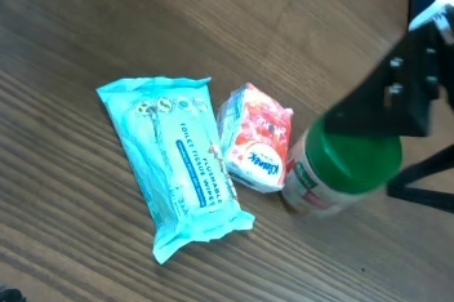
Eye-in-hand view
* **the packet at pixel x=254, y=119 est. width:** 0.053m
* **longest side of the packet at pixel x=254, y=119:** 0.075m
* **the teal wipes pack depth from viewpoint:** 0.284m
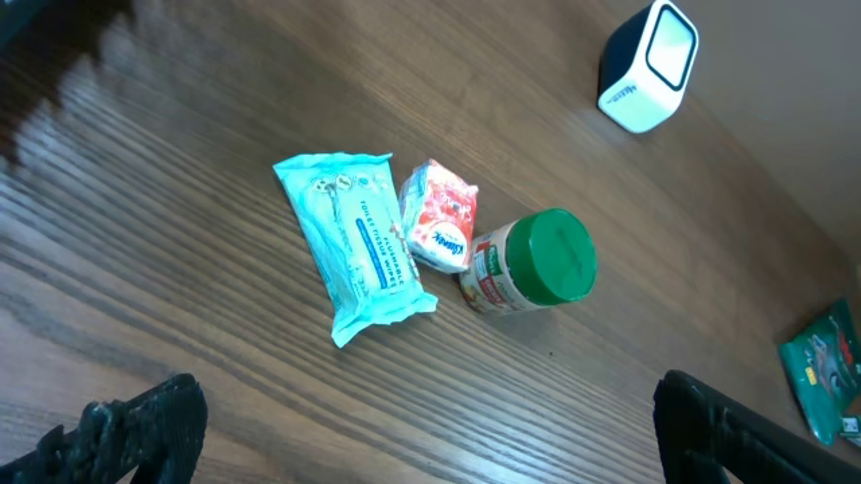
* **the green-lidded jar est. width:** 0.061m
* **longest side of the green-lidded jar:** 0.102m
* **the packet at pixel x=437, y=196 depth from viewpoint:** 0.318m
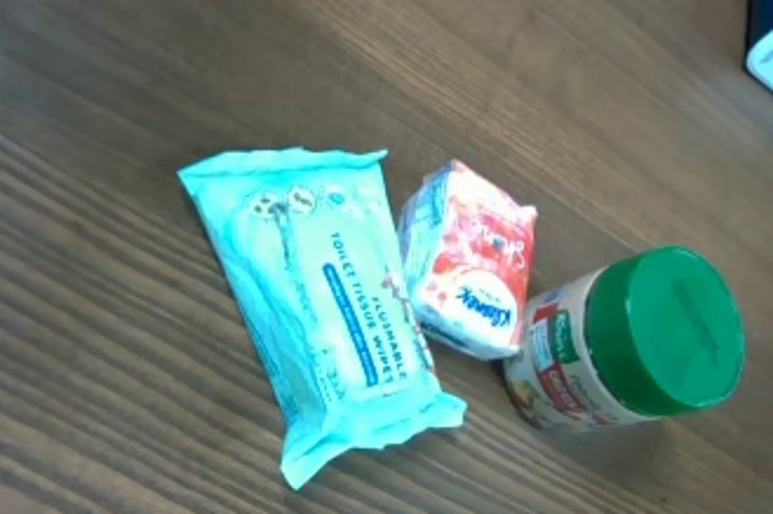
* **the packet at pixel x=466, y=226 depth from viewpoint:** 0.318m
